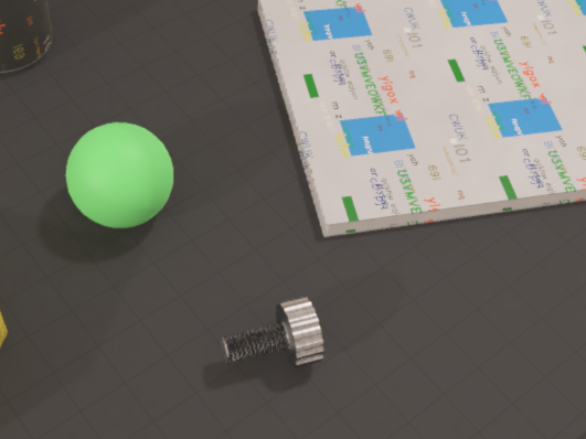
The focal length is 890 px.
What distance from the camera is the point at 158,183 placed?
0.40m

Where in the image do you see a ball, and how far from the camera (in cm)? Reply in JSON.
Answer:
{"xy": [119, 174], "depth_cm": 38.7}

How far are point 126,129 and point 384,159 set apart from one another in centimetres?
13.0

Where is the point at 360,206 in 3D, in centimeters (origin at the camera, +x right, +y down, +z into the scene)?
(3.2, -0.6, 42.9)

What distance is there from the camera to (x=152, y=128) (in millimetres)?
459

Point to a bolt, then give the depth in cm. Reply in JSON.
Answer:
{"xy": [285, 336], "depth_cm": 37.6}

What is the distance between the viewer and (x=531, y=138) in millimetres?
465

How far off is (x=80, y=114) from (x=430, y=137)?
18.1 centimetres

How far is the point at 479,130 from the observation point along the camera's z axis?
1.524 feet

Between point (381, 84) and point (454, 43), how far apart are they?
5.5 cm

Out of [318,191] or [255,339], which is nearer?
[255,339]

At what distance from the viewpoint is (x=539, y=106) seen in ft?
1.57

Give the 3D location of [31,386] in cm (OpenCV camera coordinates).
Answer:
(-10.9, 7.0, 37.4)

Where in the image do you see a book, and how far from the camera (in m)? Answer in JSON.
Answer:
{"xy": [466, 94], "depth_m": 0.479}

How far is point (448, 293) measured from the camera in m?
0.42

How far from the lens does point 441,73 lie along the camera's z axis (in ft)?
1.59

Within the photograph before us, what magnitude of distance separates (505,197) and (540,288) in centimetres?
4.8

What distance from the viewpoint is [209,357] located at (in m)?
0.39
